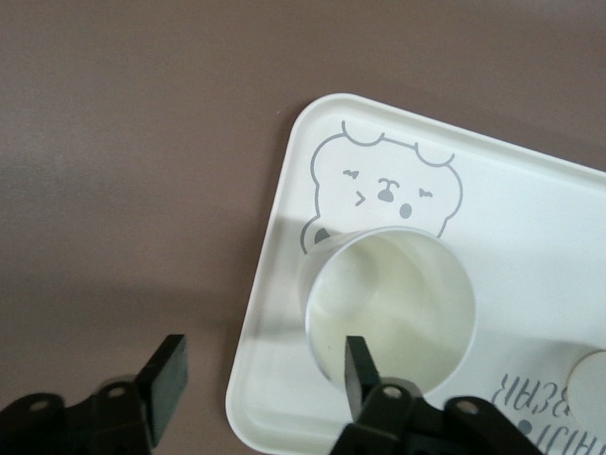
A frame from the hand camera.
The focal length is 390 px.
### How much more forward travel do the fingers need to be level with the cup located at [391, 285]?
7.6 cm.

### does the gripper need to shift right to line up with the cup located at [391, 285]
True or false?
True.

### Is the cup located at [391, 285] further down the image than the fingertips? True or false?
False.

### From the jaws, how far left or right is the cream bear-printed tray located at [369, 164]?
6.0 cm to the right.

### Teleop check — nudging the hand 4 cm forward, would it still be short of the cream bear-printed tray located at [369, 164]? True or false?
True.

